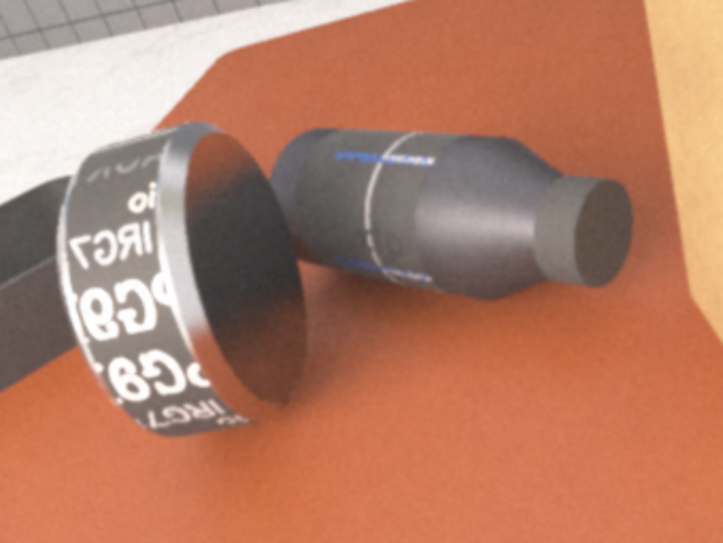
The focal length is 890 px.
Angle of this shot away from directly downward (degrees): 62
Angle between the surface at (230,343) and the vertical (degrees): 0
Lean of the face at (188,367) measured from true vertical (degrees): 0
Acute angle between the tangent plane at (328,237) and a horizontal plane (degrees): 86
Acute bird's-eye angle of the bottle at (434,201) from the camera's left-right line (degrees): 44
